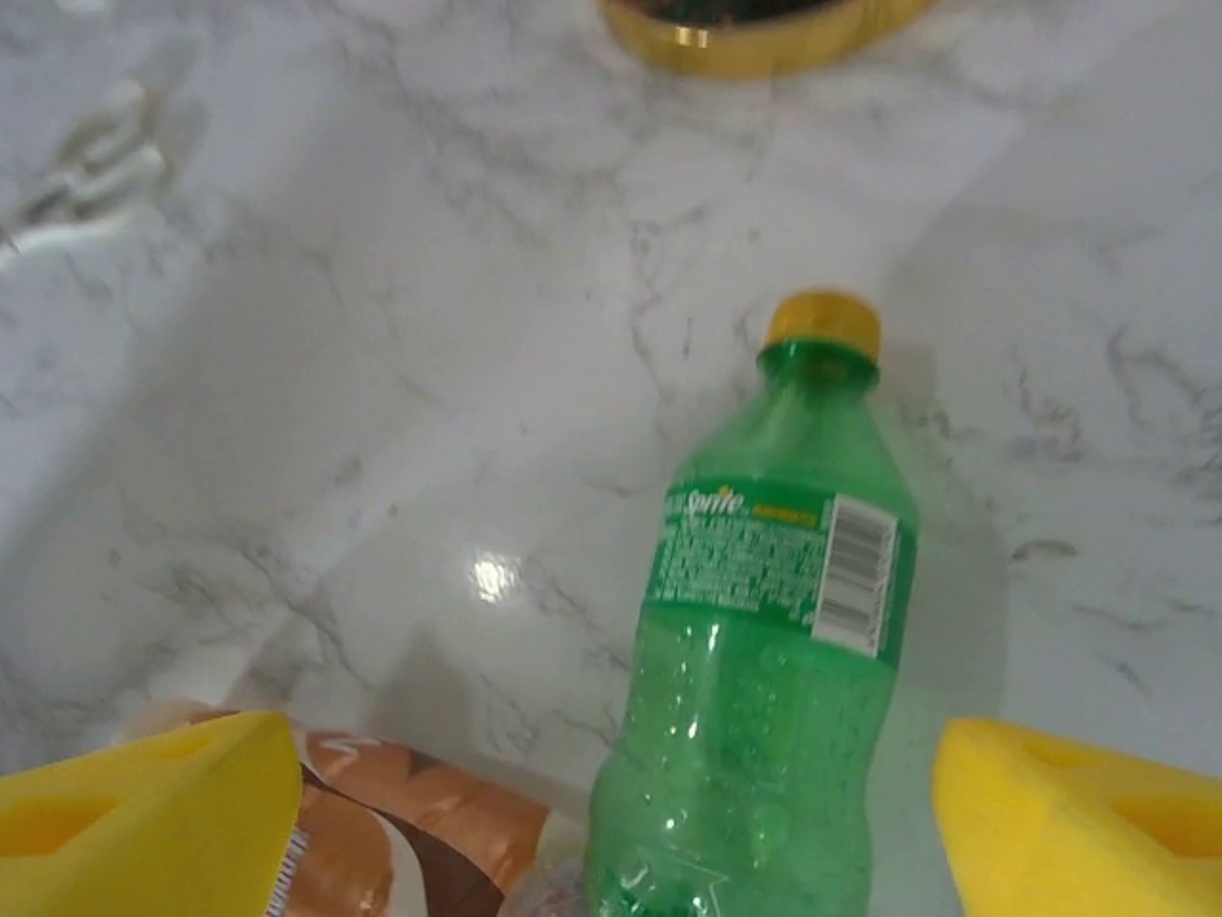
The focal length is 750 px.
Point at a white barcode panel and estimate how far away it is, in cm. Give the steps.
Pixel: (854, 568)
Endpoints: (843, 645), (868, 504)
Span in pixels = √((868 − 843)² + (645 − 504)²) = 143 px
Actual span ≈ 3.1 cm
Depth = focal length × actual span ÷ span in pixels = 750 × 3.1 ÷ 143 = 16.3 cm
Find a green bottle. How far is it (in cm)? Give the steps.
Pixel: (753, 765)
Endpoints: (646, 593), (903, 629)
Span in pixels = √((903 − 646)² + (629 − 593)²) = 260 px
Actual span ≈ 5.7 cm
Depth = focal length × actual span ÷ span in pixels = 750 × 5.7 ÷ 260 = 16.4 cm
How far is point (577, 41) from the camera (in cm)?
29.3
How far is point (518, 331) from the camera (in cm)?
26.5
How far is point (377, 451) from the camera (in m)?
0.273
